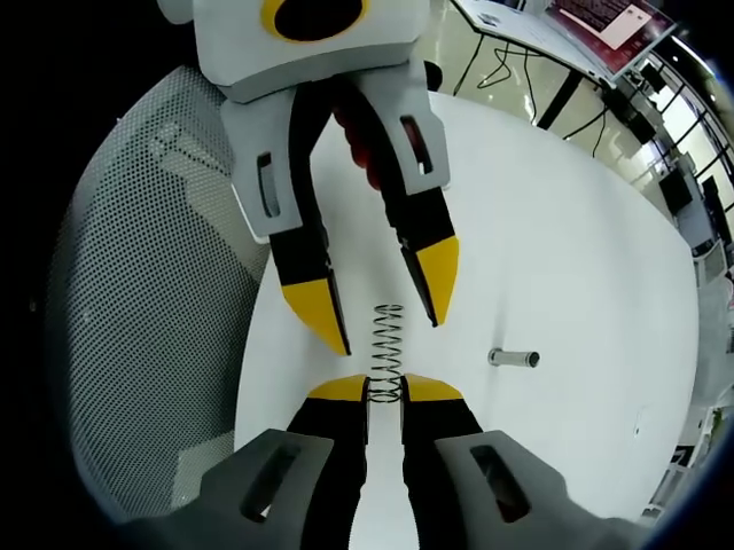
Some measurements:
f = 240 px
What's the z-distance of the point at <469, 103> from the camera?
28.8 centimetres
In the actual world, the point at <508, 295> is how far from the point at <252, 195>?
22.0 centimetres
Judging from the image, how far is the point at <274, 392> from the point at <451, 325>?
16.4 centimetres
